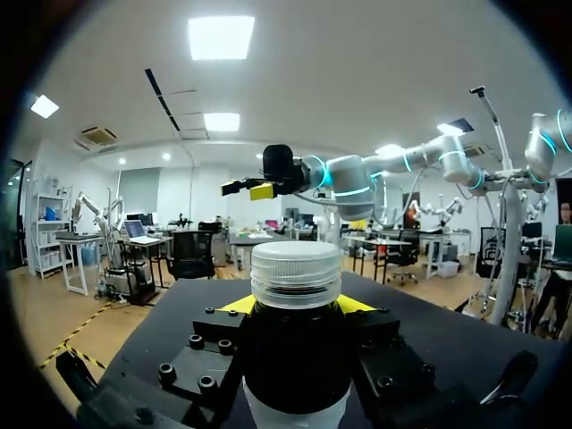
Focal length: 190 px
1. How far back from the lens is the spot at pixel (349,149)?
The spot at pixel (349,149) sits about 3.0 m away.
2. When you look at this photo, can you tell me which of the two, the spot at pixel (316,81) or the spot at pixel (404,232), is positioned farther away from the camera that took it?
I'd go with the spot at pixel (404,232).
3. I'd like to know the distance between the spot at pixel (168,278) and the spot at pixel (316,81).
I get 3.0 m.
4. please estimate depth for the spot at pixel (172,139)
Close to 2.3 m.
5. In terms of distance to the camera, which is greater: the spot at pixel (148,278) or the spot at pixel (168,278)?
It would be the spot at pixel (168,278).
